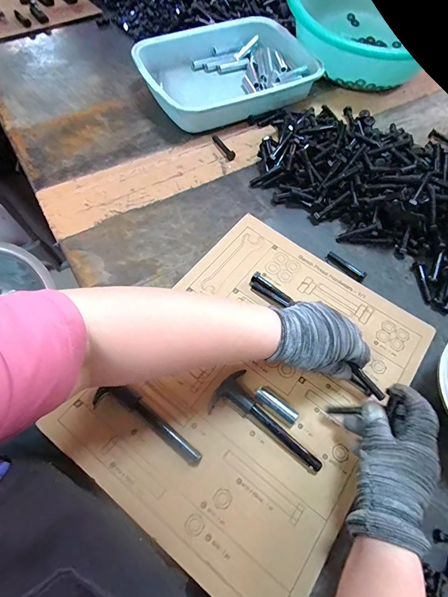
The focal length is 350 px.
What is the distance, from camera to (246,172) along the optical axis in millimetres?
580

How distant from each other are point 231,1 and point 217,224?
0.649 meters

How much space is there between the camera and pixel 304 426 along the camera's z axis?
1.235 feet

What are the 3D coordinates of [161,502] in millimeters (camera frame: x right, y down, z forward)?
(-60, 198, 336)

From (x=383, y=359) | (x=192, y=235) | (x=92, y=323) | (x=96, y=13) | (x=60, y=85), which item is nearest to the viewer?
(x=92, y=323)

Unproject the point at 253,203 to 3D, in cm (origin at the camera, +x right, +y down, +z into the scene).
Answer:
(4.6, -14.8, 54.1)

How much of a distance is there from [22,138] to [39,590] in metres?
0.664

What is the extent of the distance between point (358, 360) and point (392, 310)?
0.460 feet

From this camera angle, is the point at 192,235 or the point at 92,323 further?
the point at 192,235

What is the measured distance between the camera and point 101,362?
0.863 ft

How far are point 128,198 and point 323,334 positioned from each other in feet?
1.219

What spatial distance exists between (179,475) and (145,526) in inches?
2.04

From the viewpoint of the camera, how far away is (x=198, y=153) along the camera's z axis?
1.963ft

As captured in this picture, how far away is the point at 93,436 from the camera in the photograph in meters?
0.360

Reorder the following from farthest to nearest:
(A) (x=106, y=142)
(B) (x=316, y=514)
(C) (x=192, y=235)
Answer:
1. (A) (x=106, y=142)
2. (C) (x=192, y=235)
3. (B) (x=316, y=514)

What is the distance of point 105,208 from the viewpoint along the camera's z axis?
53.0cm

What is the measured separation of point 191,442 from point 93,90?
0.657m

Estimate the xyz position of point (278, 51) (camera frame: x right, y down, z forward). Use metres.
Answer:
(0.115, -0.523, 0.733)

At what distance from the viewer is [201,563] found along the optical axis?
0.312 metres

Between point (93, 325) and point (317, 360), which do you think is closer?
point (93, 325)

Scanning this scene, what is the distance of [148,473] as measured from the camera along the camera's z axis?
1.143 ft

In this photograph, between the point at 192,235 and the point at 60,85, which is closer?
the point at 192,235

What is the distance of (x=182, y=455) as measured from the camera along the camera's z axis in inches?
14.04
